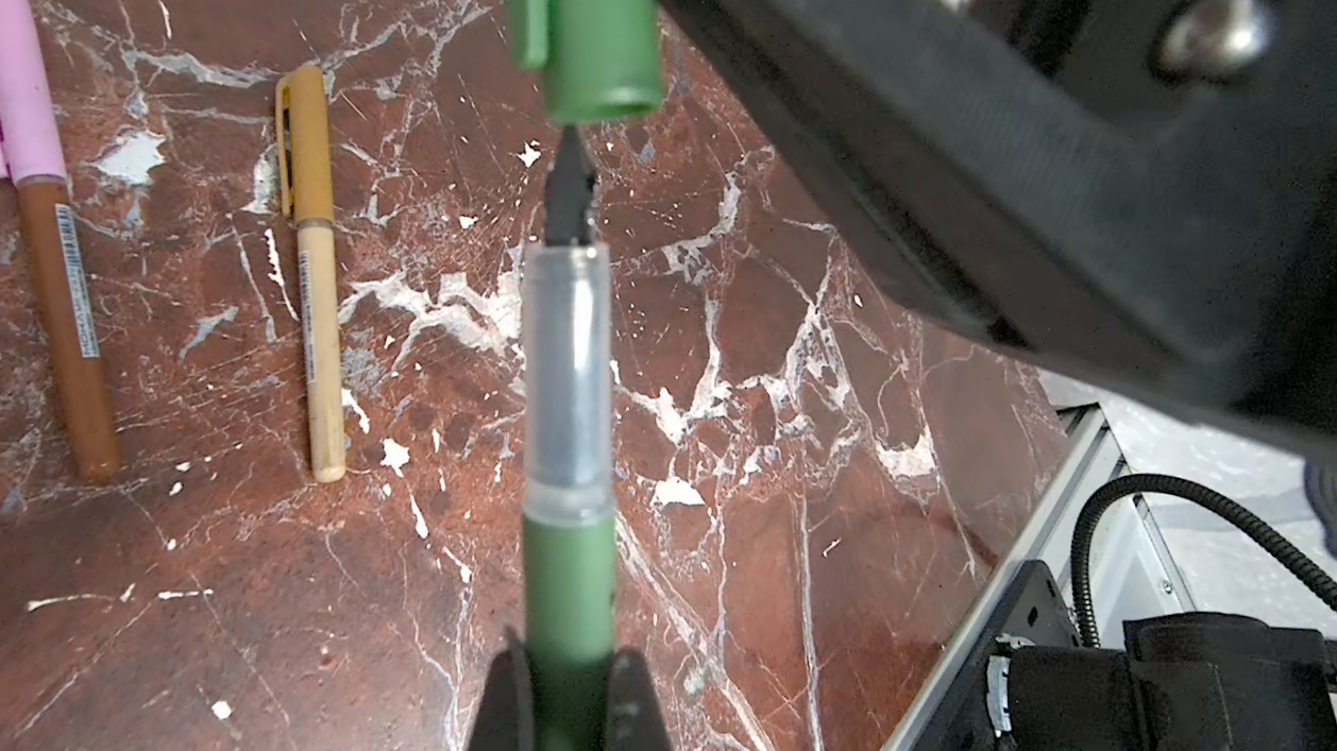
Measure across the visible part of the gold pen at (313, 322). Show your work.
Actual size ~ 13.7 cm
Endpoints: (299, 69), (322, 480)
Size in pixels = sqrt((322 - 299)**2 + (480 - 69)**2) = 412 px
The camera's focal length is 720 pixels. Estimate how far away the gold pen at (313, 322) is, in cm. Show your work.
Depth = focal length * actual size / size in pixels = 720 * 13.7 / 412 = 23.9 cm
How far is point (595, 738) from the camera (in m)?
0.08
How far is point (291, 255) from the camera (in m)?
0.25
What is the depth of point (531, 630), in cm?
8.7
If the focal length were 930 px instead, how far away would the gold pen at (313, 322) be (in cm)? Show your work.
Depth = focal length * actual size / size in pixels = 930 * 13.7 / 412 = 30.9 cm
